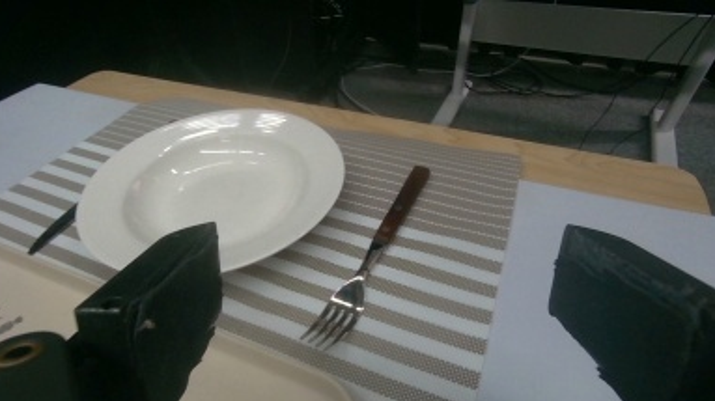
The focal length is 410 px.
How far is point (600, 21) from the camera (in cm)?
131.7
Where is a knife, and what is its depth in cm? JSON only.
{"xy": [60, 224], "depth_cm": 35.0}
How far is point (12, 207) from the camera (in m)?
0.373
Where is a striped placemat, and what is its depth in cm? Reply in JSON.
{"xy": [407, 360], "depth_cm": 24.7}
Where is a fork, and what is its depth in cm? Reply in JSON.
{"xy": [333, 325], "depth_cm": 26.8}
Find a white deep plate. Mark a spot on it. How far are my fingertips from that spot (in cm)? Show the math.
Where the fingertips would meet: pixel (376, 247), depth ≈ 11.2 cm
White deep plate: pixel (239, 168), depth ≈ 38.2 cm
Ahead = object depth - fingertip depth = 38.2 - 11.2 = 27.0 cm
Right of the fingertips ≈ -10.7 cm
Down from the fingertips ≈ -5.8 cm
Distance = √(ahead² + right² + down²) = √(27.0² + (-10.7)² + (-5.8)²) = 29.6 cm
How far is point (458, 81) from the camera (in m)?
1.642
